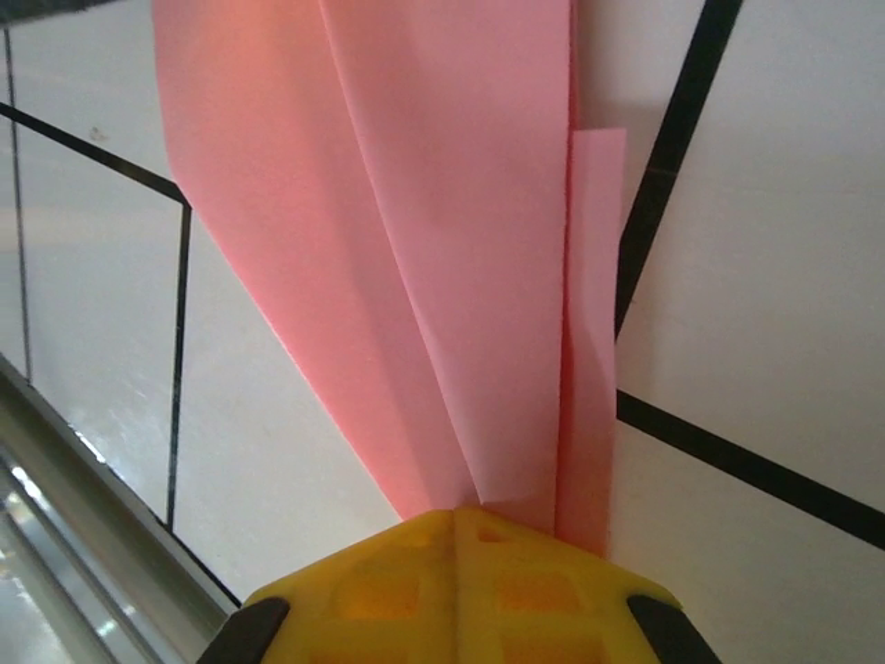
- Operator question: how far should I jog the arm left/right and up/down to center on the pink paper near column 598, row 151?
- 0.017 metres right and 0.063 metres up, roughly.
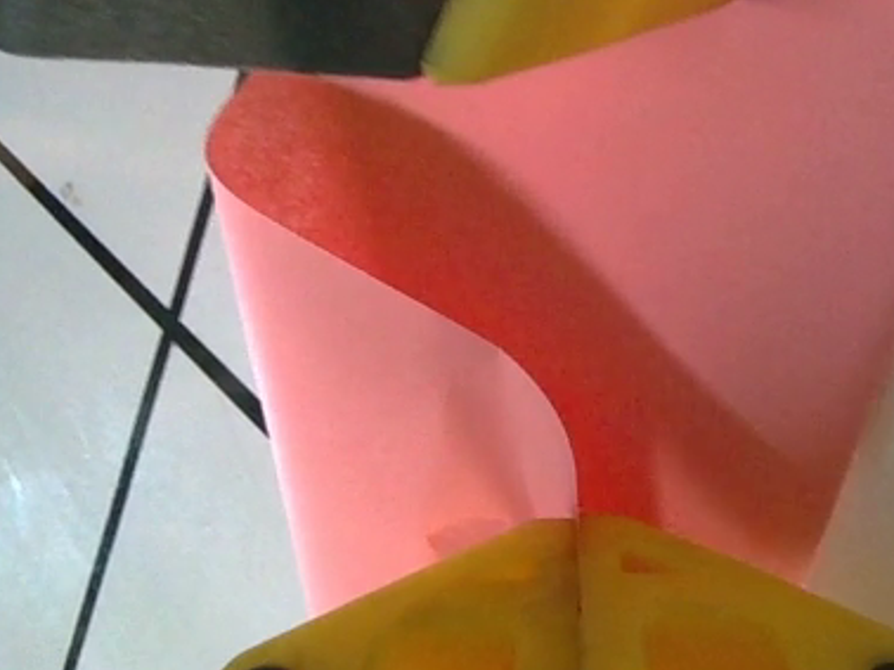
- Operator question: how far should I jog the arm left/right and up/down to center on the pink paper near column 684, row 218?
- 0.012 metres right and 0.028 metres up, roughly.
